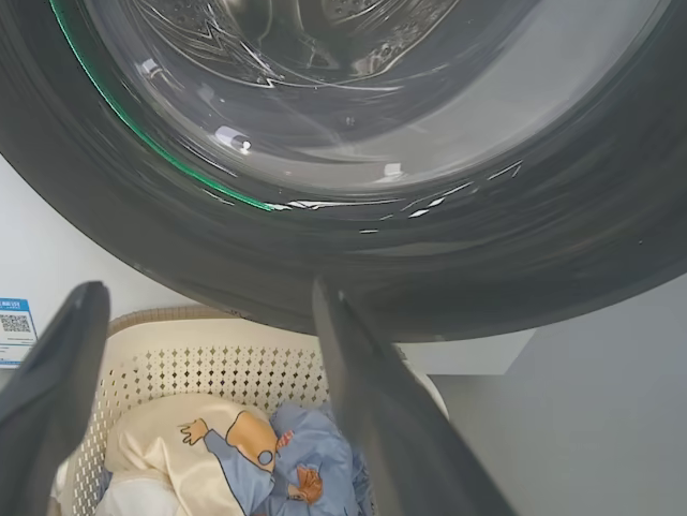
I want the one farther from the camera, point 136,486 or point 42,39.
Point 136,486
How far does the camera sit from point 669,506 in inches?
Roughly 24.2 inches
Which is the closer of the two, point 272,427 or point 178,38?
Point 178,38
